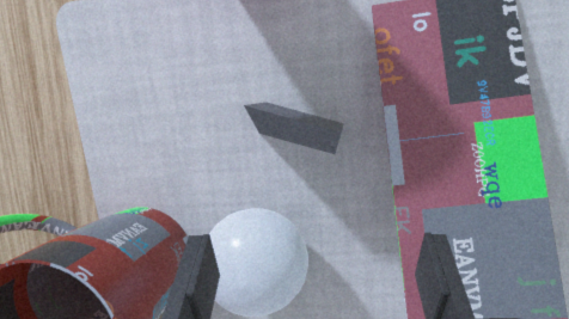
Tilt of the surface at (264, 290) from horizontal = 23°
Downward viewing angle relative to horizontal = 76°
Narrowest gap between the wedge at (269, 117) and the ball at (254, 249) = 1.8 inches
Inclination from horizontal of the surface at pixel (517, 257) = 21°
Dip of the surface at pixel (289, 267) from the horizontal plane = 53°
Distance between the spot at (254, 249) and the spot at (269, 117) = 2.7 inches
